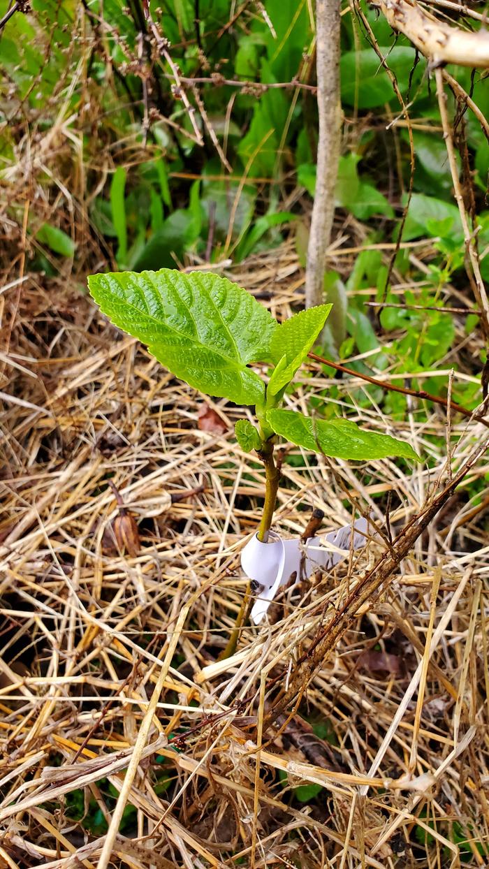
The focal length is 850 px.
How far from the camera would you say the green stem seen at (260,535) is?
~41.1cm
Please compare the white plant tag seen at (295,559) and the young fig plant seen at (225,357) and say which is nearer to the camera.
The young fig plant
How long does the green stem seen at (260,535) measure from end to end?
~10.1cm
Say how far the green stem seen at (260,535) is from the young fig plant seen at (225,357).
~9.0cm
